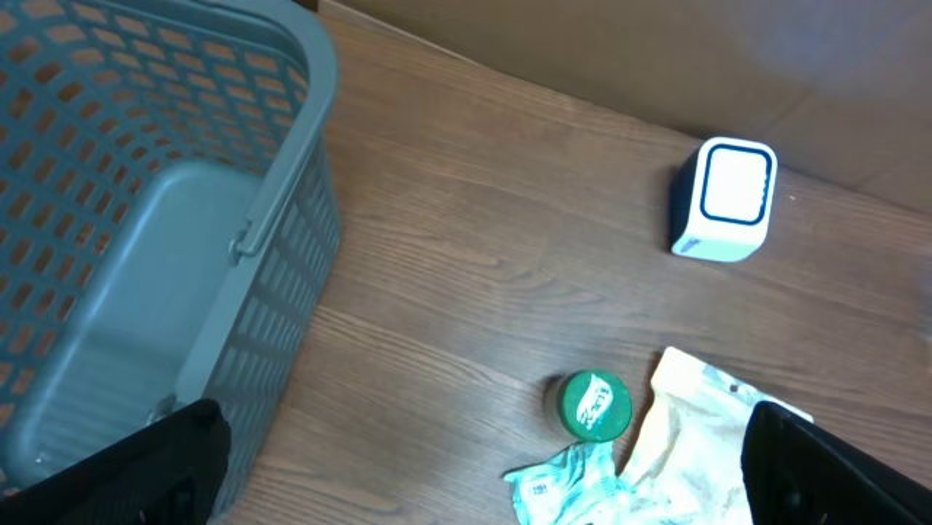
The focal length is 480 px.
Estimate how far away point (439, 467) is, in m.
0.490
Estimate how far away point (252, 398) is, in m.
0.388
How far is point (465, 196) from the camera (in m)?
0.584
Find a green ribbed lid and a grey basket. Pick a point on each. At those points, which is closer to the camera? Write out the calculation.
Green ribbed lid: pixel (593, 401), depth ≈ 43.4 cm
Grey basket: pixel (169, 226), depth ≈ 53.2 cm
Depths: 43.4 < 53.2
Closer: green ribbed lid
